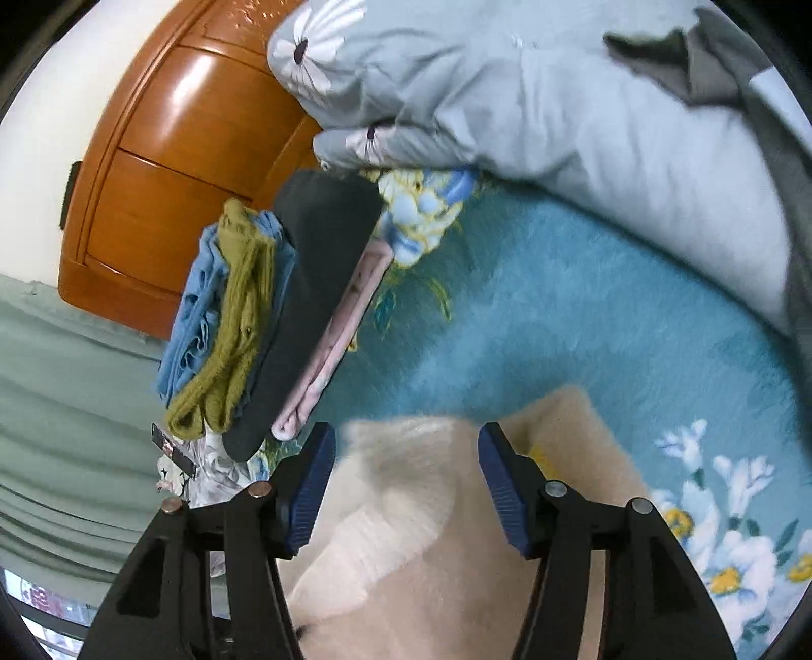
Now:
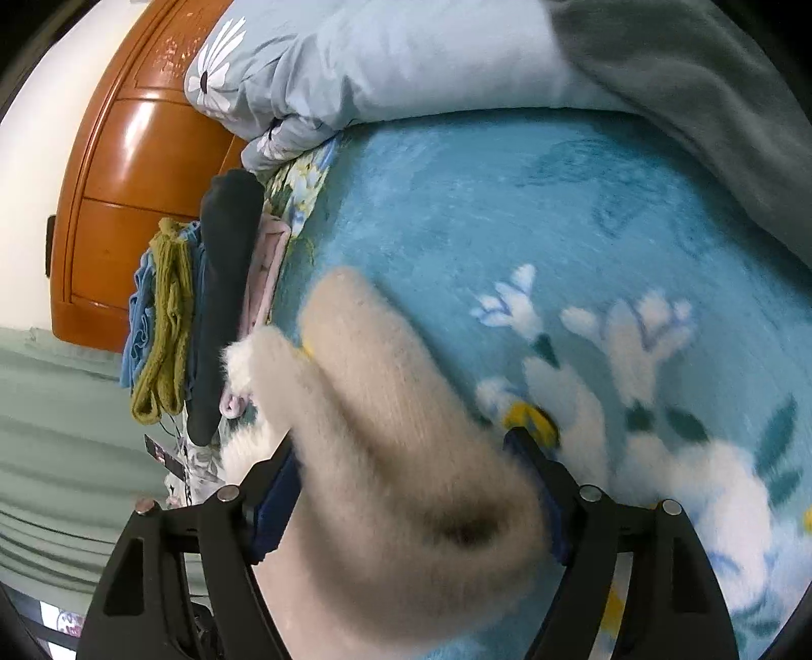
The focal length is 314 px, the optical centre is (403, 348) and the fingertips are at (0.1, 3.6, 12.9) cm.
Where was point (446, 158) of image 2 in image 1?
[650, 290]
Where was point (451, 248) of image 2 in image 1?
[648, 381]
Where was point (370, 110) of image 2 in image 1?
[575, 194]
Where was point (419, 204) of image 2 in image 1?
[618, 323]
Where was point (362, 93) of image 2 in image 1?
[585, 180]
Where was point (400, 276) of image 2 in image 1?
[595, 386]
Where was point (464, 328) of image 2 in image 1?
[649, 451]
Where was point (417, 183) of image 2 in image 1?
[615, 298]
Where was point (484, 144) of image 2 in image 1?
[687, 299]
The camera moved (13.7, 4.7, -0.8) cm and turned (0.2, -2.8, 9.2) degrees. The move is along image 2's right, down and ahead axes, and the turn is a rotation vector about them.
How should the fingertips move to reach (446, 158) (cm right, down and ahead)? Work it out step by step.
Same point in image 1: (650, 290)
Lens distortion: too large to triangulate
Estimated depth: about 15.9 cm
Right of the camera: about 2.5 cm
Down from the camera: about -11.2 cm
Offset = (right, down, depth) - fingertips = (2.5, -11.2, 15.9) - (0.1, 3.6, 12.9) = (2.4, -14.8, 3.0) cm
Would the fingertips close on that exact spot? no
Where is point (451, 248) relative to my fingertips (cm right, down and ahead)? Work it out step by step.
Same point in image 1: (648, 381)
Lens distortion: too large to triangulate
Estimated depth: about 14.9 cm
Right of the camera: about 2.4 cm
Down from the camera: about -5.0 cm
Offset = (right, down, depth) - fingertips = (2.4, -5.0, 14.9) - (0.1, 3.6, 12.9) = (2.3, -8.6, 2.0) cm
Would the fingertips close on that exact spot? no
